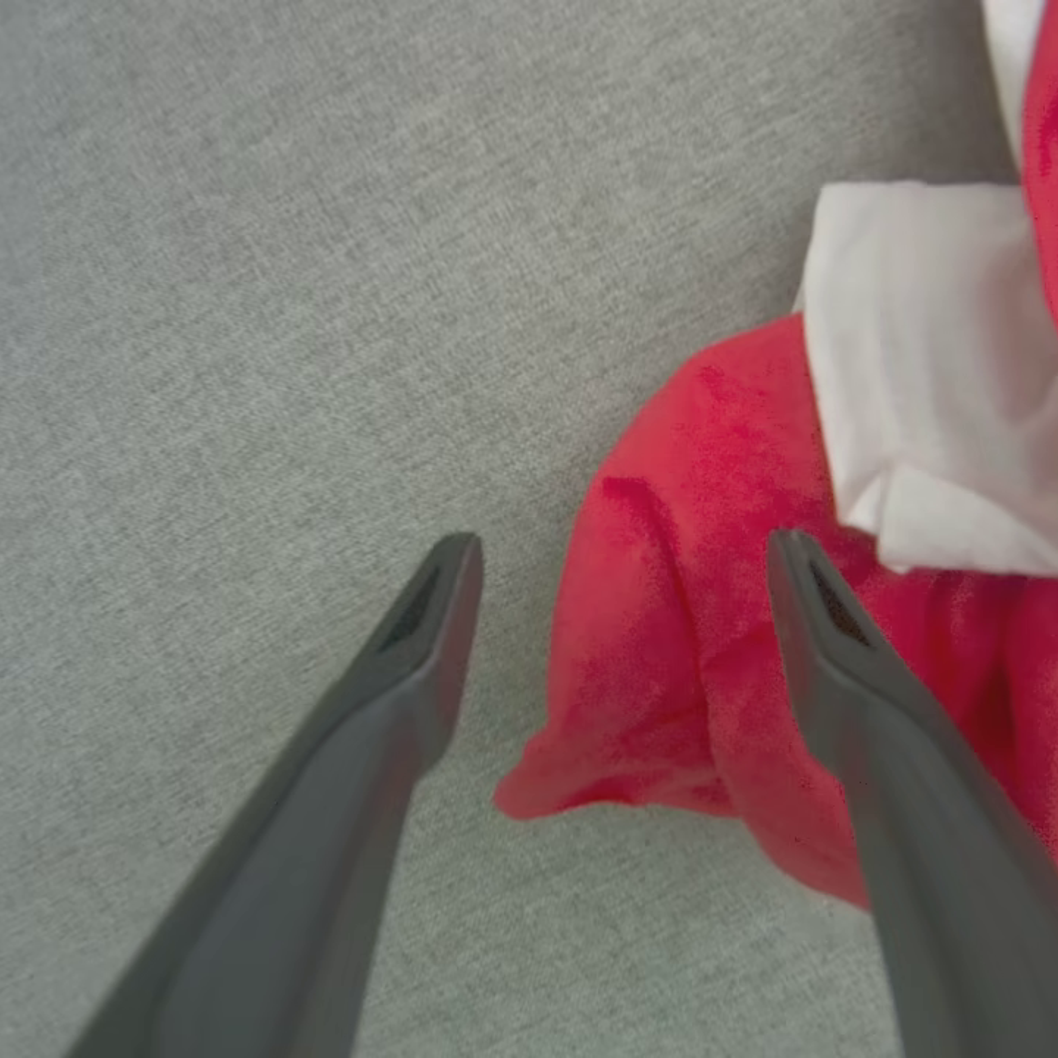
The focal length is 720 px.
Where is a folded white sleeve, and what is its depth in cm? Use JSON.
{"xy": [951, 397], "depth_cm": 10.6}
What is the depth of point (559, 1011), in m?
0.149
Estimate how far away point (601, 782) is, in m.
0.128
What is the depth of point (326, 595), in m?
0.145
